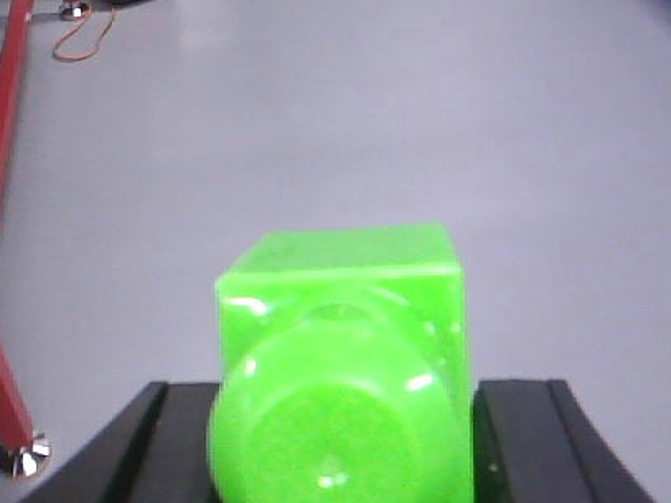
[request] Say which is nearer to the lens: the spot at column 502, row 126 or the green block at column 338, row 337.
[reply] green block at column 338, row 337
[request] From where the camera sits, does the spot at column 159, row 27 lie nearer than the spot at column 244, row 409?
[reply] no
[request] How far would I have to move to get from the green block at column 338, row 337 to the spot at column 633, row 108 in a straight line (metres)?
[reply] 2.04
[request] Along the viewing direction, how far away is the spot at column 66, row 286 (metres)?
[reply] 1.53
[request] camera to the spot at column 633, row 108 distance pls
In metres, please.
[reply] 1.97
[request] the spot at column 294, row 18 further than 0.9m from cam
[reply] yes
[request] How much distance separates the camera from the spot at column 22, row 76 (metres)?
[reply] 1.99
